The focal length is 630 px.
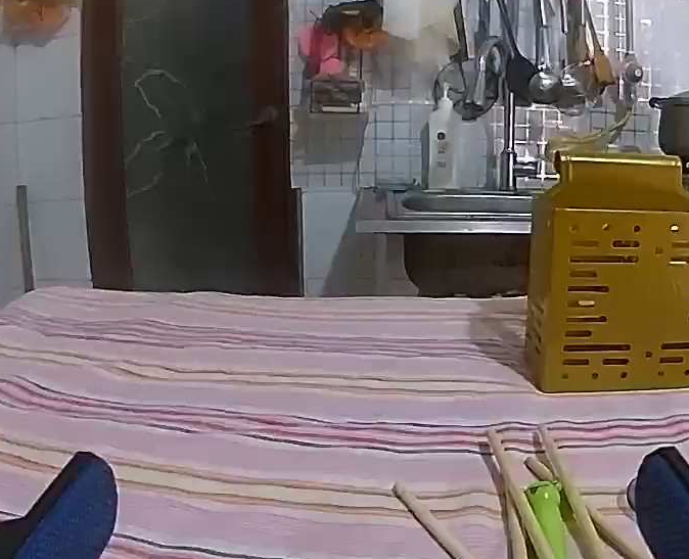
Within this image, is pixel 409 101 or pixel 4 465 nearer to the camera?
pixel 4 465

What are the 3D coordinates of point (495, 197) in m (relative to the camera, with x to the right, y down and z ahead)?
(0.349, -0.191, 1.434)

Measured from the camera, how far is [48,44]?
168.5 cm

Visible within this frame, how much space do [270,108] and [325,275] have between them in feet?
1.625

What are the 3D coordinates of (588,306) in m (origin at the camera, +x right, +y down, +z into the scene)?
(0.165, 0.018, 0.407)

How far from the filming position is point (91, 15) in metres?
1.664

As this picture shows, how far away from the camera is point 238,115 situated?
172.8 centimetres

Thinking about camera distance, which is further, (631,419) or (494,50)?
(494,50)

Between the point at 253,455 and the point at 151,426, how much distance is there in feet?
0.239

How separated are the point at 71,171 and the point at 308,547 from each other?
5.850ft

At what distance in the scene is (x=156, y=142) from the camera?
5.779ft

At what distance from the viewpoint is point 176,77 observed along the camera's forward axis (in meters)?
1.712

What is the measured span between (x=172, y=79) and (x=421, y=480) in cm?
164.8

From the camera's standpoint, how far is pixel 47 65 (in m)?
1.700

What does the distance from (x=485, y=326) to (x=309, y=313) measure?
16.0 centimetres

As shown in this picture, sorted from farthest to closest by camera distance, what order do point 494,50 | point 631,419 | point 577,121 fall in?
point 577,121, point 494,50, point 631,419

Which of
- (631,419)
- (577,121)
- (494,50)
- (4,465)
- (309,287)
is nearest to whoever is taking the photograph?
(4,465)

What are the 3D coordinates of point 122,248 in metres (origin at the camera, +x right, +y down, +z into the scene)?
(-0.675, -0.093, 1.836)

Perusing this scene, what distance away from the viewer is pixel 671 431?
341 millimetres

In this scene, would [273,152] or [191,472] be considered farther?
[273,152]

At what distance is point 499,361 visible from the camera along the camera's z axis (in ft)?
1.543

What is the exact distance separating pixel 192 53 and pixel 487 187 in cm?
91.1

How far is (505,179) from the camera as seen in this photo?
1632 millimetres
